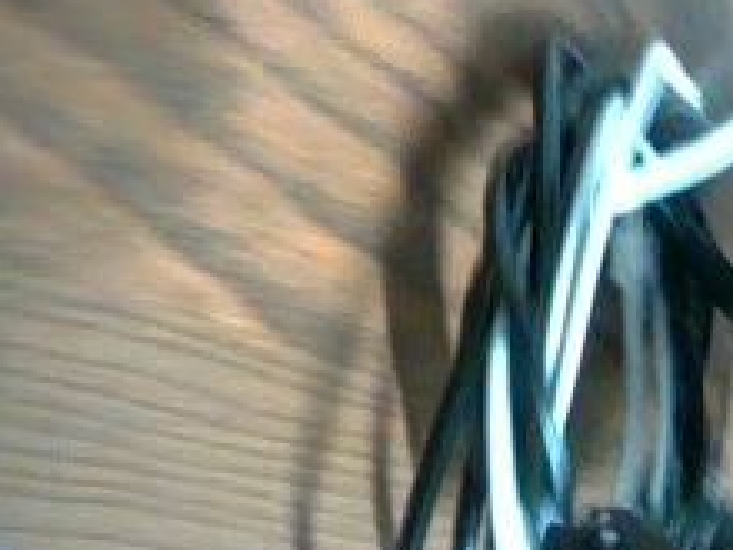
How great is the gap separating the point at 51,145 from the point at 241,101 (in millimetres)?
34

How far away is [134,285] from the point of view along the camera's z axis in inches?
6.26

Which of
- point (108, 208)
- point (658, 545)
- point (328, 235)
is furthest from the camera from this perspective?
point (328, 235)

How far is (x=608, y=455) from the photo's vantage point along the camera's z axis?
26.3 centimetres

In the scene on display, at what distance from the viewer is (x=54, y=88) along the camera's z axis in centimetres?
14.2

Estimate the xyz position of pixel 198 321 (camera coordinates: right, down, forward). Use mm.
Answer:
(-27, 7, 170)

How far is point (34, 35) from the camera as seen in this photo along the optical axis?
138mm

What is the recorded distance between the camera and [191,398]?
172 millimetres

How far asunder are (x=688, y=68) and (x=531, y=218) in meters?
0.103

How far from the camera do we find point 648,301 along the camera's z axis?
0.237 meters

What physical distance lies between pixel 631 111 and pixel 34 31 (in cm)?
11.8

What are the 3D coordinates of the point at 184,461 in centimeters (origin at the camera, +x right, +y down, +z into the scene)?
(-2.9, 3.0, 17.4)

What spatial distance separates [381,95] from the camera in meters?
0.191

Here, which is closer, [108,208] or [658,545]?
[658,545]

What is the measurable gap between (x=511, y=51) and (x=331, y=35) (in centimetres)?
5.2

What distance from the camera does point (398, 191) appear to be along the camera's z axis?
7.85 inches

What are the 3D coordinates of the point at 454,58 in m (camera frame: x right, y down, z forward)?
(0.016, -0.041, 0.204)

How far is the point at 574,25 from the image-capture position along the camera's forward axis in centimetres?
23.2

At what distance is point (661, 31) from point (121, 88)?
15.5 cm

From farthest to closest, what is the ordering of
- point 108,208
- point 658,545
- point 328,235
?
point 328,235 > point 108,208 > point 658,545
